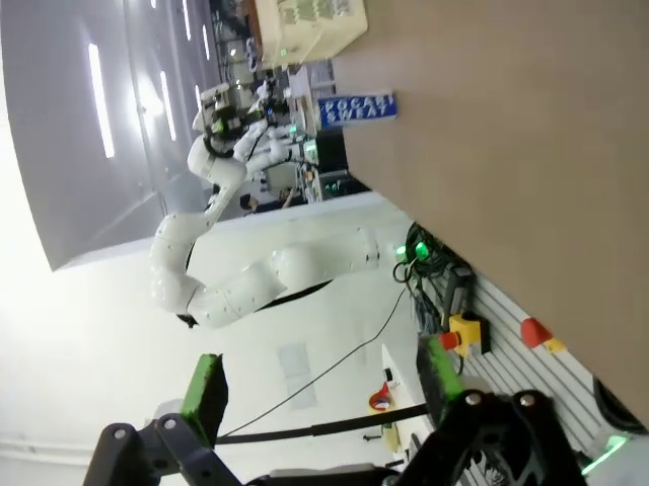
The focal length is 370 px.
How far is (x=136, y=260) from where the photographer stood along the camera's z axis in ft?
5.262

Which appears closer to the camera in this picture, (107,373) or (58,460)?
(107,373)

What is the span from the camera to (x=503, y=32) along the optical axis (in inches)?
10.21

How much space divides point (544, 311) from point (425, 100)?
1.053ft

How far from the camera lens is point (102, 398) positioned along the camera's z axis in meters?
1.800

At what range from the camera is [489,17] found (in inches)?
10.63

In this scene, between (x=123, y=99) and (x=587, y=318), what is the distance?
11.907 feet

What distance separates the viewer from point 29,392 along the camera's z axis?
178.6cm

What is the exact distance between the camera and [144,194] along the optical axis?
3.127 metres

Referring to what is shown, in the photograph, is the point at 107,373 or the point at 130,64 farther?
the point at 130,64

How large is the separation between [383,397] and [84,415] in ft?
6.469

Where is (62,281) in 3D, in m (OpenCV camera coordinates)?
(-1.428, 0.179, 1.610)

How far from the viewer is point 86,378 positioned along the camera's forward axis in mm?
1758

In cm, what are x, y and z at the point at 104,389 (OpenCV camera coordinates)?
(-131.4, 83.8, 178.0)

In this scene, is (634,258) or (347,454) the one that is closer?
(634,258)

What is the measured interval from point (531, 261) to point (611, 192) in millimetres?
127

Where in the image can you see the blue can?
(357, 110)

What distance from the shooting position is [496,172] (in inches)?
13.50
